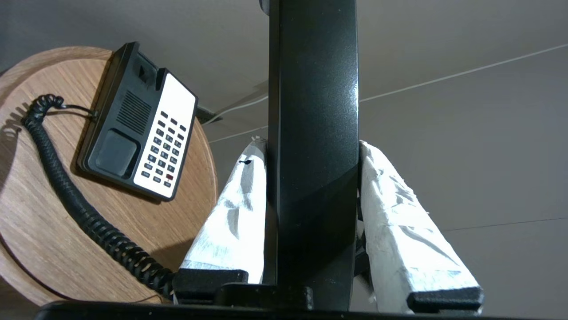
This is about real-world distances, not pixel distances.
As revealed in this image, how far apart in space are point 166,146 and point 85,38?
0.285m

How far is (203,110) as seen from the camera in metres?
0.968

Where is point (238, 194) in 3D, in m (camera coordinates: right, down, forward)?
(-0.013, 0.009, 0.082)

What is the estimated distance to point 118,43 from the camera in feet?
1.869

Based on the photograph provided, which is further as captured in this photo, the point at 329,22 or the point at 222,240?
the point at 329,22

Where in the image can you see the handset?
(313, 111)

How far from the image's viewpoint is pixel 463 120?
2.992 ft

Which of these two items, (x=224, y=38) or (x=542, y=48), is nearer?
(x=224, y=38)

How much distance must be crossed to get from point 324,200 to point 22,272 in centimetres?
36.8

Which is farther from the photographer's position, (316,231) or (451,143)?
(451,143)

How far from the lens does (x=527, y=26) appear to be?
731mm

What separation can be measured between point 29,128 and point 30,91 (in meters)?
0.048

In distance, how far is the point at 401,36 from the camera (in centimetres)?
70.2

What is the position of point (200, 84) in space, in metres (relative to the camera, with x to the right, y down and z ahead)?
(-0.233, -0.216, 0.791)

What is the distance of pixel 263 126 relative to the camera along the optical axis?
1.244 meters

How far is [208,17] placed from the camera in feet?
1.750

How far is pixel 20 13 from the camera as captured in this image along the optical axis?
1.517ft

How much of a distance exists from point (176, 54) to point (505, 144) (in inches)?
36.89
